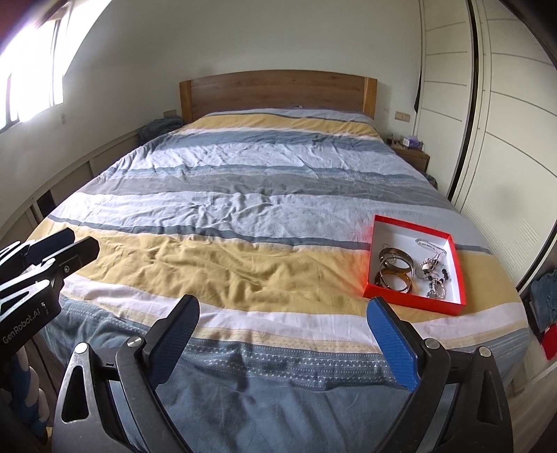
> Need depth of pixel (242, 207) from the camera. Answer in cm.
Close to 55.2 centimetres.
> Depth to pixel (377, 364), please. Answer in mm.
It's about 231 millimetres away.
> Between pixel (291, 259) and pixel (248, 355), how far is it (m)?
I get 0.196 metres.
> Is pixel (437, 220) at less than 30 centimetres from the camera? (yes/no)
No
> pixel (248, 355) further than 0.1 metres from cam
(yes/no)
Yes
